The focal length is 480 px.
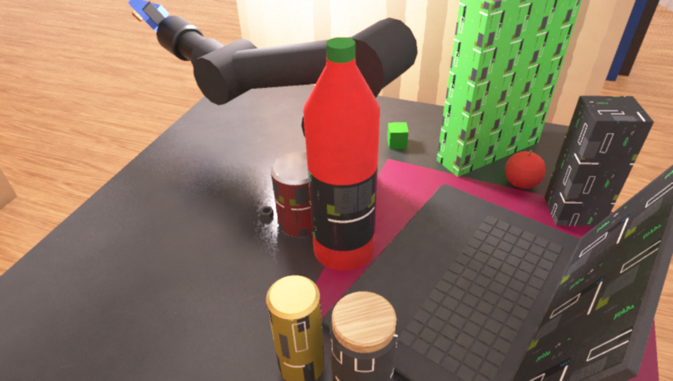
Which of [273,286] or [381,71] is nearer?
[273,286]

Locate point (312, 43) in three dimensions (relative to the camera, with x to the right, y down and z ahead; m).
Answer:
(-0.034, -0.205, 0.668)

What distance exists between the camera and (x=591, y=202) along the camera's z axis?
2.265ft

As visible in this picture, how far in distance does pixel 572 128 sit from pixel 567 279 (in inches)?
8.43

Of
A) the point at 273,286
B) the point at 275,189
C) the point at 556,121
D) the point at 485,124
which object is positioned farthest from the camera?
the point at 556,121

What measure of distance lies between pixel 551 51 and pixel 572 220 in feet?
0.87

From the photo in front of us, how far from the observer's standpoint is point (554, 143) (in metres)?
0.89

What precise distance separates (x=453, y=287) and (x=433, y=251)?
6.7cm

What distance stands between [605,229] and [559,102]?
46.9cm

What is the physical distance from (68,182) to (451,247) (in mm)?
2201

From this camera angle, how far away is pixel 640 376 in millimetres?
541

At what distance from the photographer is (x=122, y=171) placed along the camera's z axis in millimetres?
850

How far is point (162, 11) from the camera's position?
32.92 inches

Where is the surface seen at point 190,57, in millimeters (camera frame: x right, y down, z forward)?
(-242, -221, 796)

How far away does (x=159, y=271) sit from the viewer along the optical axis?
0.67m

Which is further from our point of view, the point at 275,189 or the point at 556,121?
the point at 556,121

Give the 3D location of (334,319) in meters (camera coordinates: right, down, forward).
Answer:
(-0.002, 0.121, 0.449)

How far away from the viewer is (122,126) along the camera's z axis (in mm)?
2698

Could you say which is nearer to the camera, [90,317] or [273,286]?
[273,286]

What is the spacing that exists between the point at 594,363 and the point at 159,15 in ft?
2.66

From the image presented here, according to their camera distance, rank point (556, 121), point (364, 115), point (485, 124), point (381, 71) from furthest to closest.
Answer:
point (556, 121)
point (485, 124)
point (381, 71)
point (364, 115)

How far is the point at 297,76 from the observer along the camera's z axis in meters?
0.68

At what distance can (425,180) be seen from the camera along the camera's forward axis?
0.81 metres
